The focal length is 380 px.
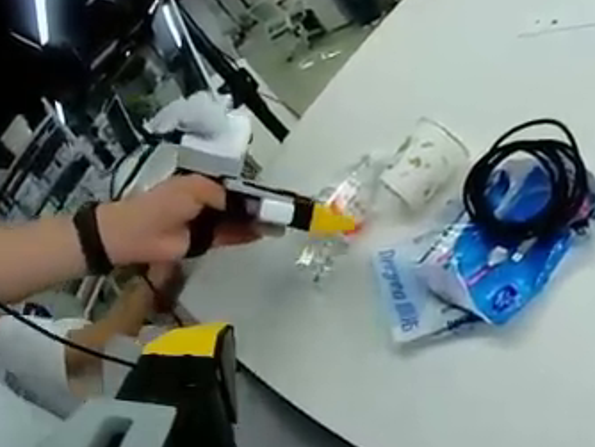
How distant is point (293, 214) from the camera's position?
1.183ft

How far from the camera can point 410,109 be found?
51.5 cm

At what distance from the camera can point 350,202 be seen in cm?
40.9

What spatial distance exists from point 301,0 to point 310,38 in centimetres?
51.9

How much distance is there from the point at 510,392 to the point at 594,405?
61 mm

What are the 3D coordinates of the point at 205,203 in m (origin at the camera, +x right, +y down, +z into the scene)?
(-0.087, -0.016, 0.346)

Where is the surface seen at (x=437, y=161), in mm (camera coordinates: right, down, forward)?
(133, -59, 340)

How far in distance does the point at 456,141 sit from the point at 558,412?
10.41 inches

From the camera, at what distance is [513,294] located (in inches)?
9.13

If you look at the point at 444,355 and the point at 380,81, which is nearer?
the point at 444,355

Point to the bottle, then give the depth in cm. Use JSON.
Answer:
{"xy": [346, 195], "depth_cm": 41.0}

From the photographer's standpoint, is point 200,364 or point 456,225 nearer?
point 200,364

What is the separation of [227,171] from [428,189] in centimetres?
19.4

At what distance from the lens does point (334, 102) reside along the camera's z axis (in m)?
0.72

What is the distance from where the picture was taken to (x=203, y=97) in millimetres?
339

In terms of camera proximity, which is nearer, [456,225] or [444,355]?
[444,355]

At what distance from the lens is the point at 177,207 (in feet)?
1.09

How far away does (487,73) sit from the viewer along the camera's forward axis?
0.44 meters
